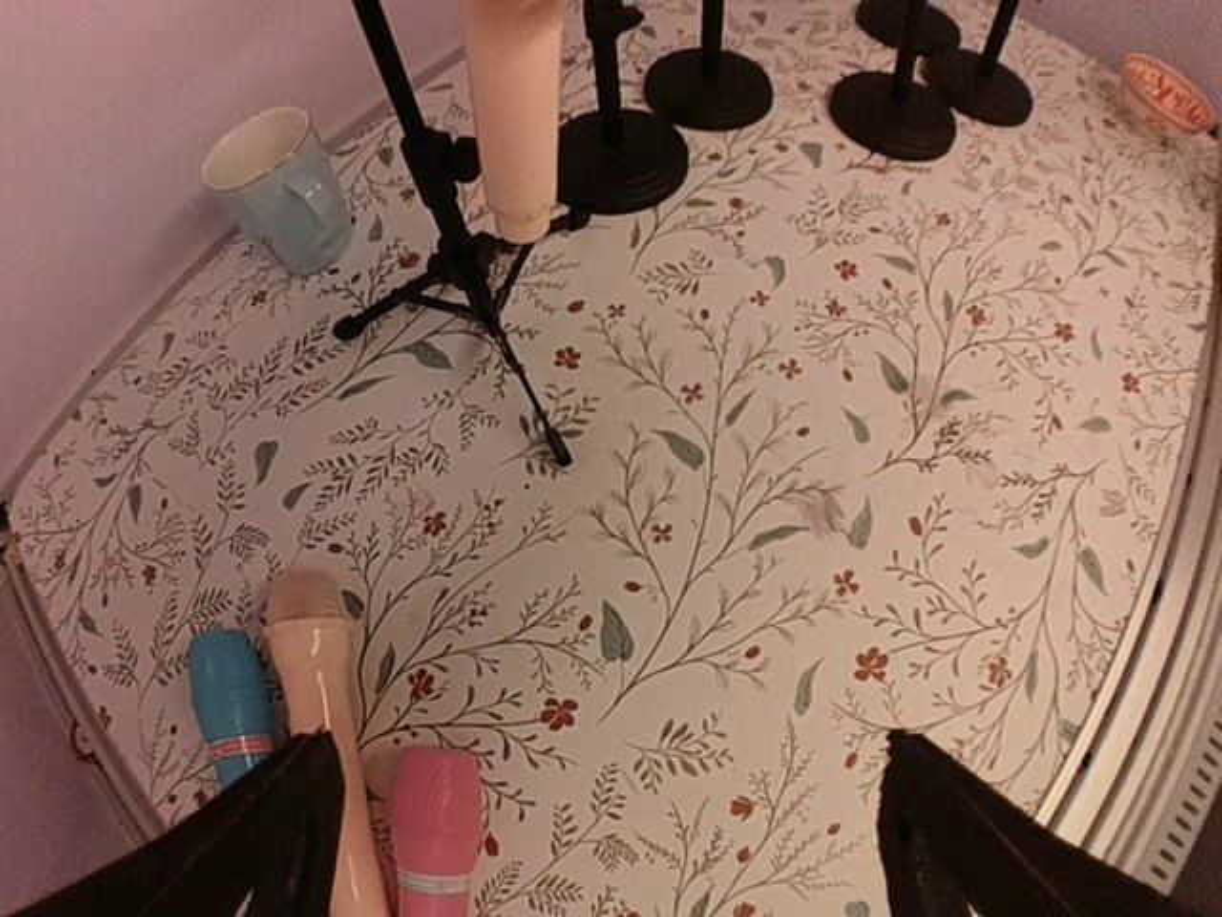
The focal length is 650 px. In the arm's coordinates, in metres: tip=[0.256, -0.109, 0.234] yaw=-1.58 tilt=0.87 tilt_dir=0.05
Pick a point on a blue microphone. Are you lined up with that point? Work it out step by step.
Blue microphone: at (231, 702)
Where the gripper would land, going straight down: (639, 742)
Error right in the image: about -0.212 m
Error up in the image: about 0.006 m
Image right, in the arm's axes = (cos(yaw), sin(yaw)) = (cos(-1.58), sin(-1.58)) = (-0.009, -1.000)
Image up, in the arm's axes = (-sin(yaw), cos(yaw)) = (1.000, -0.009)
Move = error right * image right + error up * image up = -0.212 * (-0.009, -1.000) + 0.006 * (1.000, -0.009) = (0.008, 0.212) m
Target = tip + move = (0.256, -0.109) + (0.008, 0.212) = (0.264, 0.103) m
Distance to move = sqrt(0.008^2 + 0.212^2) = 0.212 m
Lined up (within 0.02 m)? 0.212 >= 0.02, so no
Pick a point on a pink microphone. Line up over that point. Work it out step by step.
Pink microphone: at (440, 820)
Where the gripper would land, going straight down: (639, 742)
Error right in the image: about -0.090 m
Error up in the image: about -0.039 m
Image right, in the arm's axes = (cos(yaw), sin(yaw)) = (cos(-1.58), sin(-1.58)) = (-0.009, -1.000)
Image up, in the arm's axes = (-sin(yaw), cos(yaw)) = (1.000, -0.009)
Move = error right * image right + error up * image up = -0.090 * (-0.009, -1.000) + (-0.039) * (1.000, -0.009) = (-0.038, 0.090) m
Target = tip + move = (0.256, -0.109) + (-0.038, 0.090) = (0.218, -0.019) m
Distance to move = sqrt((-0.038)^2 + 0.090^2) = 0.098 m
Lined up already (within 0.02 m)? 0.098 >= 0.02, so no
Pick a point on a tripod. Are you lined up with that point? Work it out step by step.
Tripod: at (443, 161)
Where the gripper would land, going straight down: (639, 742)
Error right in the image: about -0.081 m
Error up in the image: about 0.243 m
Image right, in the arm's axes = (cos(yaw), sin(yaw)) = (cos(-1.58), sin(-1.58)) = (-0.009, -1.000)
Image up, in the arm's axes = (-sin(yaw), cos(yaw)) = (1.000, -0.009)
Move = error right * image right + error up * image up = -0.081 * (-0.009, -1.000) + 0.243 * (1.000, -0.009) = (0.244, 0.079) m
Target = tip + move = (0.256, -0.109) + (0.244, 0.079) = (0.500, -0.030) m
Distance to move = sqrt(0.244^2 + 0.079^2) = 0.256 m
Lined up (within 0.02 m)? 0.256 >= 0.02, so no
